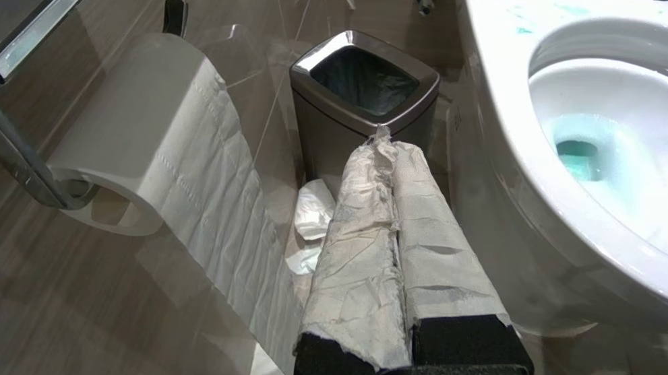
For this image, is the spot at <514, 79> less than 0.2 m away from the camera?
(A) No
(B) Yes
(A)
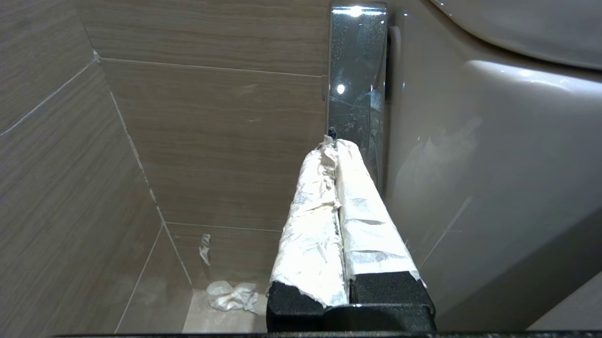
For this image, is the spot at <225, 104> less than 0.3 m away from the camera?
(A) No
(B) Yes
(A)
